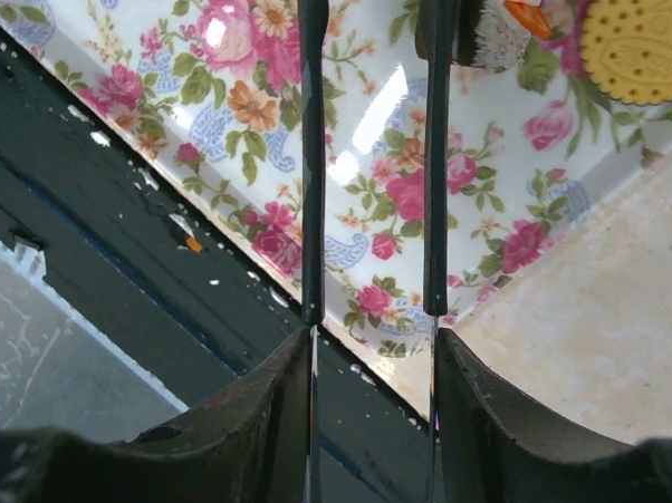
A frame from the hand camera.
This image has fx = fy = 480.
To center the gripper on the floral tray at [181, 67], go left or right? left
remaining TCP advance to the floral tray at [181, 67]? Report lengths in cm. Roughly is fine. 13
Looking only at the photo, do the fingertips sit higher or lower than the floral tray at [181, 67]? lower
